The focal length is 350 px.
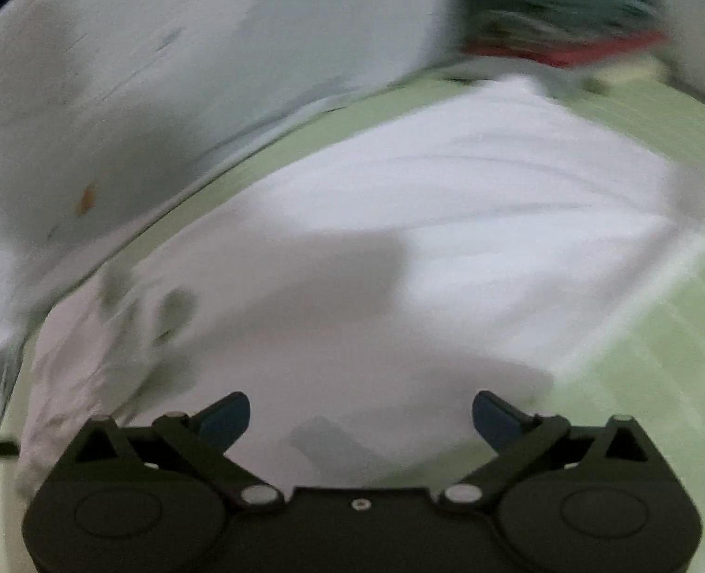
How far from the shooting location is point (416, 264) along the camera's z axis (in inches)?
8.59

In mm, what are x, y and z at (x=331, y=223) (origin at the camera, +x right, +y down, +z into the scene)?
(-17, -52, 284)

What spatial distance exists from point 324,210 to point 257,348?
0.140 metres

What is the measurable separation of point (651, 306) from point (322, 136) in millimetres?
428

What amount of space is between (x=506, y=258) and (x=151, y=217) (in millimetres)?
461

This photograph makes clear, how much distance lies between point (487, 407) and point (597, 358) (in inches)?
3.19

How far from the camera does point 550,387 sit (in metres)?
0.139

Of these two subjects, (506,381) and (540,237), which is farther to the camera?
(540,237)

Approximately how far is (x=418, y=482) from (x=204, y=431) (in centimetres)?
9.4

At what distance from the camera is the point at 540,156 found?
25.6cm

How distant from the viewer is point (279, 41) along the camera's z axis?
15.36 inches

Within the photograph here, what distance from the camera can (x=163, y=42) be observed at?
0.311m

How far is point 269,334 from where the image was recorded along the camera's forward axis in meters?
0.226

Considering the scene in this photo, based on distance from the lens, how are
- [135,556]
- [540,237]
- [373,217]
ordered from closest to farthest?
1. [135,556]
2. [540,237]
3. [373,217]

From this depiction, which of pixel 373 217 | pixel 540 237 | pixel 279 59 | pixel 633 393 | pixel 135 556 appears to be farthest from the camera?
pixel 279 59

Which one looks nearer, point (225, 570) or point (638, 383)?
point (225, 570)

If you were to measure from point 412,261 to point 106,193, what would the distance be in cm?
43.4

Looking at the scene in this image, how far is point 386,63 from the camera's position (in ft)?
1.473

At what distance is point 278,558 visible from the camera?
0.125ft

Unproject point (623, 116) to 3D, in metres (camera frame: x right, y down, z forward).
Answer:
(0.295, -0.196, 0.262)

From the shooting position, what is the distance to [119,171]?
1.264 ft

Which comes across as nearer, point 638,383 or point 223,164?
point 638,383

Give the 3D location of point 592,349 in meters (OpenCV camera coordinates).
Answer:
(0.121, 0.030, 0.143)
